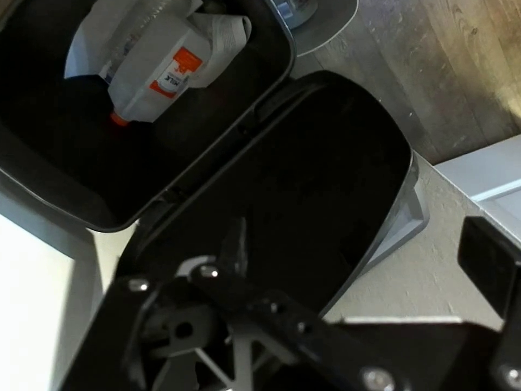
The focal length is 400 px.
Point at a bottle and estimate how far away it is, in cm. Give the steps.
Location: (169, 53)
Opposite edges: (115, 122), (192, 25)
Apparent size = √((192 − 115)² + (122 − 25)²) = 124 px
Real size ≈ 25.4 cm
Distance from the camera = focal length × real size / apparent size = 400 × 25.4 / 124 = 81.9 cm
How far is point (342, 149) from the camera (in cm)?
42.8
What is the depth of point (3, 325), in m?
0.45
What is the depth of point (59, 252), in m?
0.59
